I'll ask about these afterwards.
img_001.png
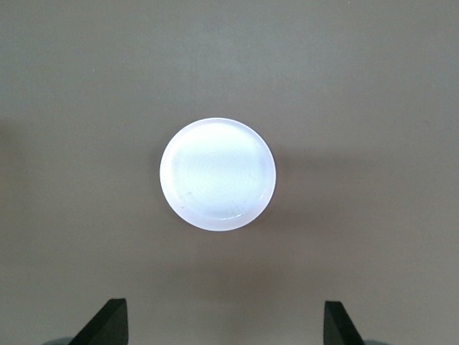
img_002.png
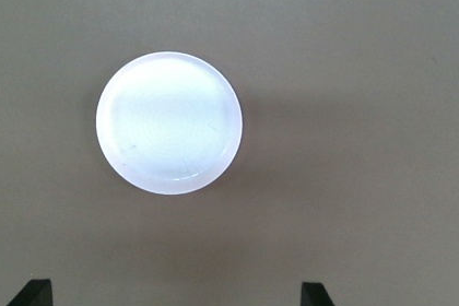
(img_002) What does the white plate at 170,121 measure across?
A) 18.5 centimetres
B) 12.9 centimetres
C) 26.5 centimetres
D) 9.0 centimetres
A
